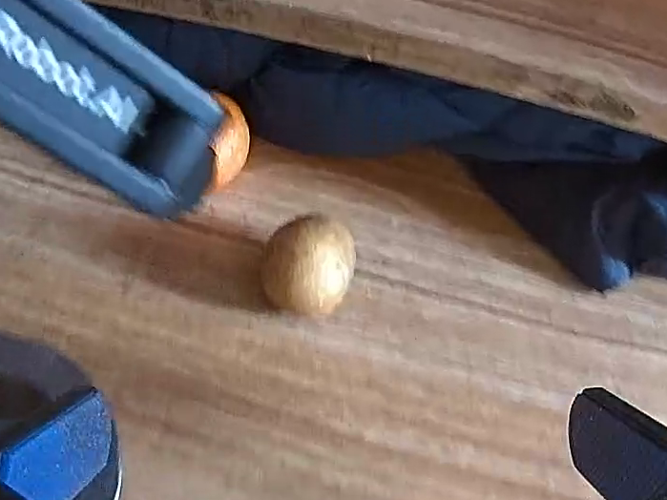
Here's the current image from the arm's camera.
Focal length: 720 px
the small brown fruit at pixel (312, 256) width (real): 2.4 cm
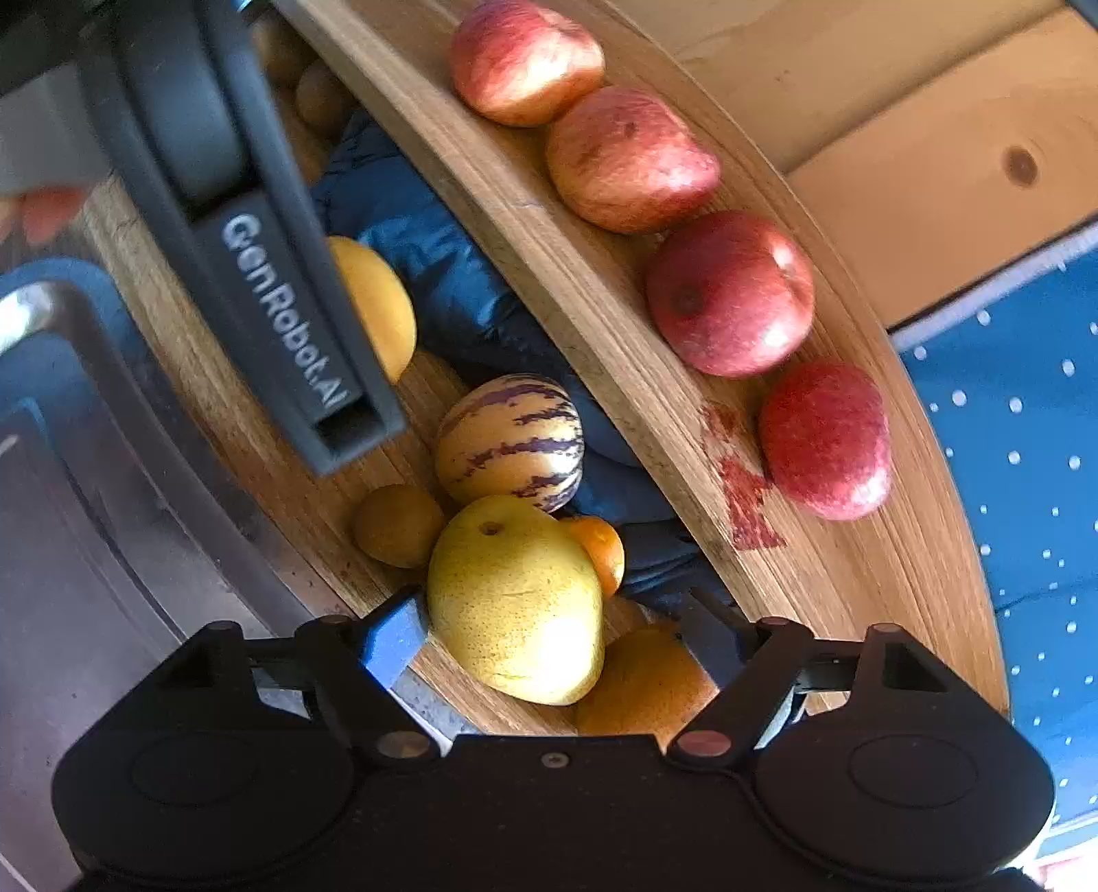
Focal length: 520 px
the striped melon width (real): 4.9 cm
